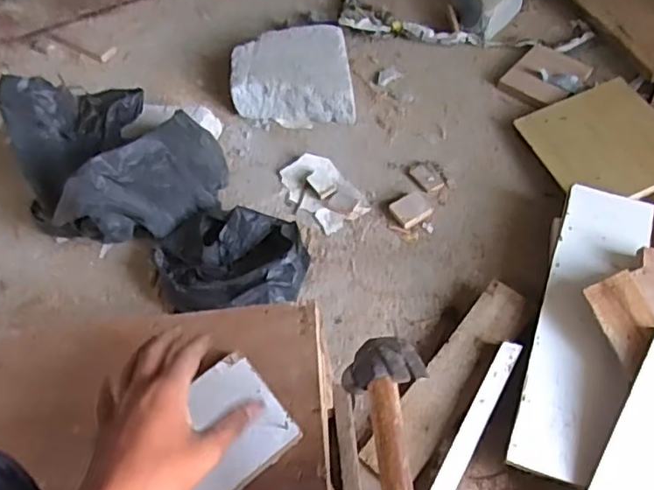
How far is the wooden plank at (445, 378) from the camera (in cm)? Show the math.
Endpoints: (514, 290), (375, 473)
True size: about 28.7 cm
Size in pixels = sqrt((514 - 375)^2 + (473 - 290)^2) = 230 px
Focal length: about 600 px
Distance from the camera = focal length * true size / size in pixels = 600 * 28.7 / 230 = 74.9 cm
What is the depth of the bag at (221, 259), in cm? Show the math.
Endpoints: (155, 265), (308, 249)
True size: about 21.6 cm
Size in pixels = sqrt((308 - 155)^2 + (265 - 249)^2) = 154 px
Distance from the camera = focal length * true size / size in pixels = 600 * 21.6 / 154 = 84.2 cm
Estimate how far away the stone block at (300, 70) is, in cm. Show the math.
Endpoints: (229, 78), (352, 78)
True size: about 21.1 cm
Size in pixels = 352 - 229 = 123 px
Distance from the camera = focal length * true size / size in pixels = 600 * 21.1 / 123 = 102.9 cm
